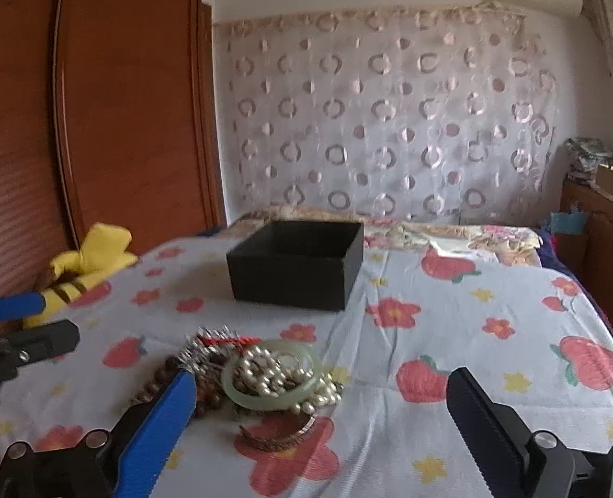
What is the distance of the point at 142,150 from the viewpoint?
3.406ft

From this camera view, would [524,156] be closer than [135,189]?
No

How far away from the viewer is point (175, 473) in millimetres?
154

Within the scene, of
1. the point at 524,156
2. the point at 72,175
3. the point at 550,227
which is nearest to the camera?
the point at 72,175

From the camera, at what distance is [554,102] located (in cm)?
149.1

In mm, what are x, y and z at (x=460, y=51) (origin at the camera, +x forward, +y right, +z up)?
(1616, 950, 1303)

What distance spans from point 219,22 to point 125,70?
1.600 m

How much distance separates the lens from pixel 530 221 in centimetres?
181.5

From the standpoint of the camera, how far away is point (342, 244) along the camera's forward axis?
41.3 cm

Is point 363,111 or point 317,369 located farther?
point 363,111

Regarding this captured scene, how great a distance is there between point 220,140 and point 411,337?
2.397 metres

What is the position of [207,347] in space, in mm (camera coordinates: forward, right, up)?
(243, -81, -77)

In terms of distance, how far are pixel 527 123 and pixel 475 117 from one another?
14.31 inches

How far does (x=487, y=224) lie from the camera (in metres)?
1.947

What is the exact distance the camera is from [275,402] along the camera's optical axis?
0.600 feet

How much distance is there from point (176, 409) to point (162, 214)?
1228mm

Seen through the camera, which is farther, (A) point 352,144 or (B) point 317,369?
(A) point 352,144

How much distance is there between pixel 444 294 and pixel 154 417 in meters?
0.327

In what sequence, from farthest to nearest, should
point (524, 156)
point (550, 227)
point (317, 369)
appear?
point (524, 156), point (550, 227), point (317, 369)

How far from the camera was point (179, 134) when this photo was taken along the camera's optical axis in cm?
121.9

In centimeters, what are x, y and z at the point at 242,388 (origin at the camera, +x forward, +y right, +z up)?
(20.9, -4.6, -9.7)

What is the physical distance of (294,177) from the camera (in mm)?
2291

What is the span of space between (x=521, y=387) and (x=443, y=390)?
6.8 cm
